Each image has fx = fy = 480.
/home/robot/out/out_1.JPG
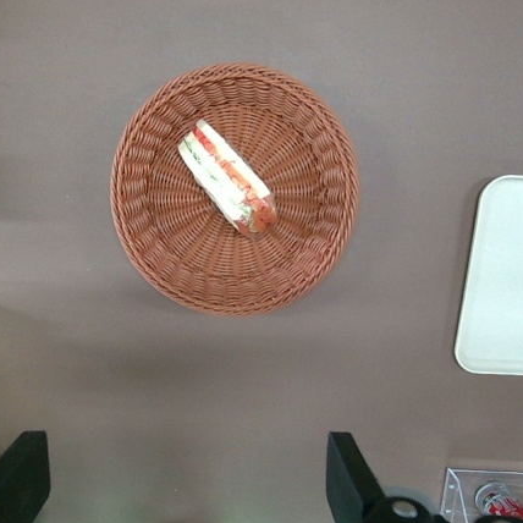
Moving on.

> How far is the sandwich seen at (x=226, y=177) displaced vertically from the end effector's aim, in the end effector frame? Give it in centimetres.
up 11.1
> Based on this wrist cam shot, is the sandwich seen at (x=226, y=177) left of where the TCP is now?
Nope
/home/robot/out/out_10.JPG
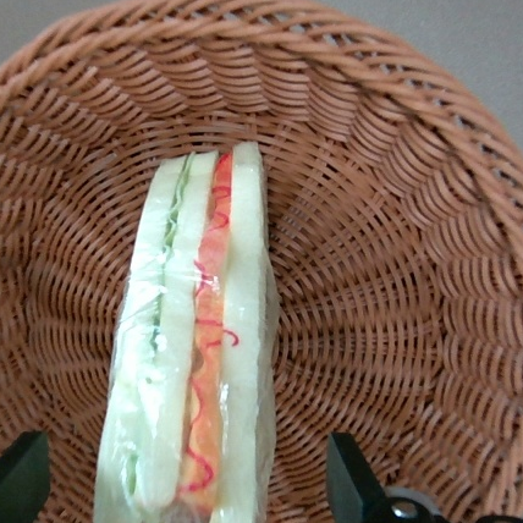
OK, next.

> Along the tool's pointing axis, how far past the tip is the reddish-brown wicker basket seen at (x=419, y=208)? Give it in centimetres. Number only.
5.3
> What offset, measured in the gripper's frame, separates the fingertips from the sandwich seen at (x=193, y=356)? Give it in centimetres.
right 0.1, up 3.1 and back 0.2
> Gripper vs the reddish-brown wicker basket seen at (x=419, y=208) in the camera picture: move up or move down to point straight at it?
up
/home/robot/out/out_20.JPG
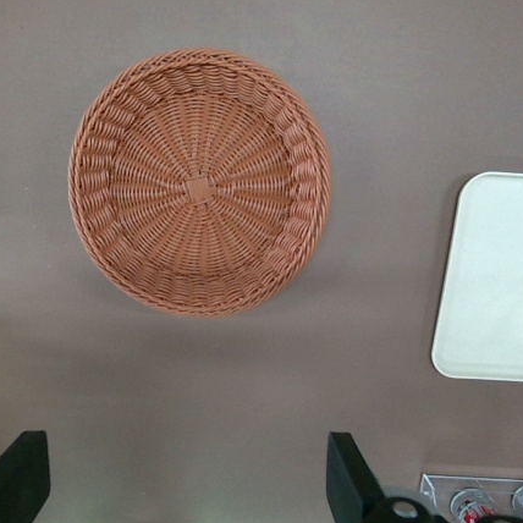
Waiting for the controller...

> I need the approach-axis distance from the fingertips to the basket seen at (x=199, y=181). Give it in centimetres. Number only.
42.7
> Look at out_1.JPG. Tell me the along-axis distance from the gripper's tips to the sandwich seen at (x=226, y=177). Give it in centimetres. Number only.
37.1
